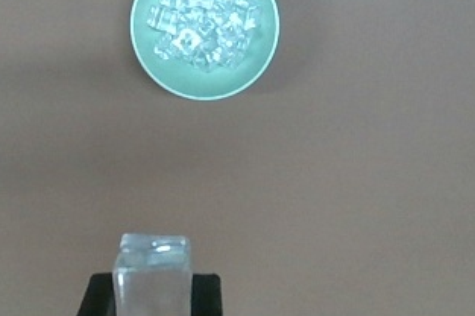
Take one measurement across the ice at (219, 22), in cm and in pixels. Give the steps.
Real span ≈ 9.9 cm
Endpoints: (156, 3), (255, 33)
Apparent span = √((255 - 156)² + (33 - 3)²) = 103 px
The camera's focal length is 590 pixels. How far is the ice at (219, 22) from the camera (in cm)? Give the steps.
Depth = focal length · real span / apparent span = 590 · 9.9 / 103 = 56.7 cm
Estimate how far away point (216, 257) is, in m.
0.636
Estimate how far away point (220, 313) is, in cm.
13.7
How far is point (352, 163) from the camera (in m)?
0.600
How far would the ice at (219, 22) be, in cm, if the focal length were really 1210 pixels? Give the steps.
Depth = focal length · real span / apparent span = 1210 · 9.9 / 103 = 116.3 cm
